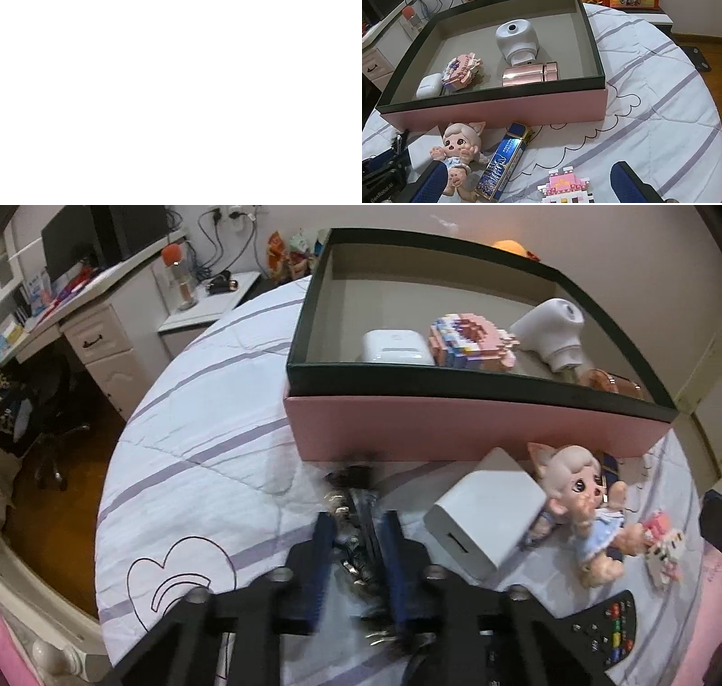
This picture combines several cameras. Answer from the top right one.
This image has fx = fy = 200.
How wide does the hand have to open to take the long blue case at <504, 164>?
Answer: 2.4 centimeters
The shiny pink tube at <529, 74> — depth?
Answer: It's about 17.5 centimeters away.
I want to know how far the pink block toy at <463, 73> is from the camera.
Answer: It's 23.5 centimeters away.
